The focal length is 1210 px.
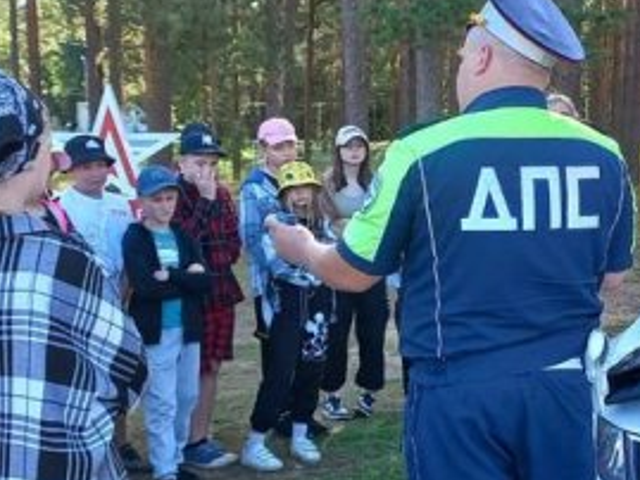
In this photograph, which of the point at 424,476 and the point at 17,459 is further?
the point at 424,476

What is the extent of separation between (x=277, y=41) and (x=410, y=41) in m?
14.2

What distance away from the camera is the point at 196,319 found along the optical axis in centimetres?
654

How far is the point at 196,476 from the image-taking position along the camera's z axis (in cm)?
660

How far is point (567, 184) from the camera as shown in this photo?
319 centimetres

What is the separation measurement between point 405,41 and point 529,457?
13.4 m

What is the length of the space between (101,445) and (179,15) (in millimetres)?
23670

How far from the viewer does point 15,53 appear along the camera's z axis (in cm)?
3174

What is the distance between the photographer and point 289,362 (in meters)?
6.89

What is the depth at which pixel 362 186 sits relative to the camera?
8.38 metres

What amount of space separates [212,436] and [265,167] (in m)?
1.79

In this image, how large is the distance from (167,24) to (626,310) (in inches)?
618

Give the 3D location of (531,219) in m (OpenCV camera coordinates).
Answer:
(0.56, -0.05, 3.15)

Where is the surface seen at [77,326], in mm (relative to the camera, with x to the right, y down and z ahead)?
(-489, 179, 2529)

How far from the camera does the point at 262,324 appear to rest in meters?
7.01

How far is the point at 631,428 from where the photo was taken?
3.65 m

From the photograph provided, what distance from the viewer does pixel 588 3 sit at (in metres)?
16.0

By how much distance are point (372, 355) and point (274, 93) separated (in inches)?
898

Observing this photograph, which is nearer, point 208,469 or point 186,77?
point 208,469

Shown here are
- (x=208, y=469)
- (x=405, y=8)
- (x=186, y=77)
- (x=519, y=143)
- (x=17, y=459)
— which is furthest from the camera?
(x=186, y=77)

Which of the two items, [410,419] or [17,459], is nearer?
[17,459]

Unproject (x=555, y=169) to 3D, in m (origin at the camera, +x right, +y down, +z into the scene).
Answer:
(0.63, -0.19, 3.18)

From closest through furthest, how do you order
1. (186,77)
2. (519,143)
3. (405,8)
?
1. (519,143)
2. (405,8)
3. (186,77)
